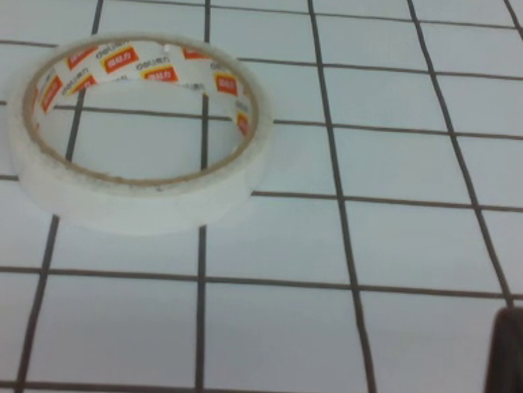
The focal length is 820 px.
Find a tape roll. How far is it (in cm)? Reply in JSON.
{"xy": [97, 200], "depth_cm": 26.6}
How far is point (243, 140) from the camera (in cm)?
29.5
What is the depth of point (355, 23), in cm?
39.0
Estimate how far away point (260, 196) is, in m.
0.295
